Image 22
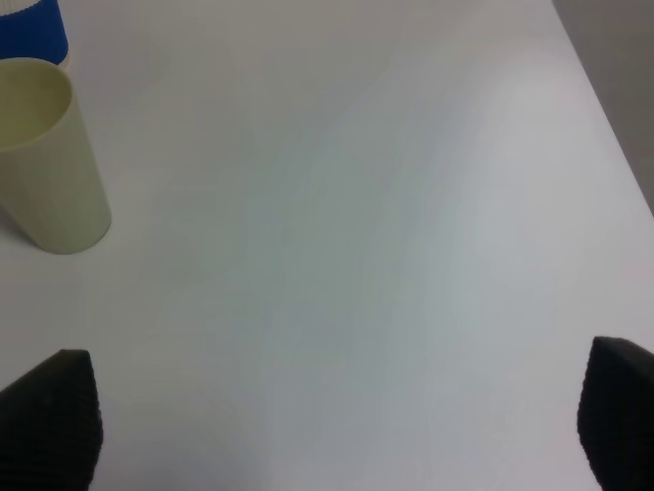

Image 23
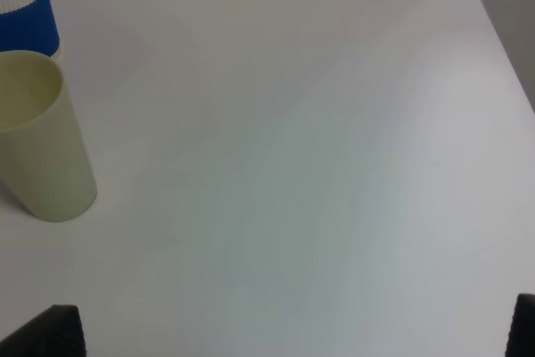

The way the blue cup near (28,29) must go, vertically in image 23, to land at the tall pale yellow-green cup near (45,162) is down.
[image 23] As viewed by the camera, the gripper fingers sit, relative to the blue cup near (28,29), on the right.
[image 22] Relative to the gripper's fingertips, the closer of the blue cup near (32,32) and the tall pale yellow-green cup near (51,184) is the tall pale yellow-green cup.
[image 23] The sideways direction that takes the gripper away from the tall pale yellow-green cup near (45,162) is right.
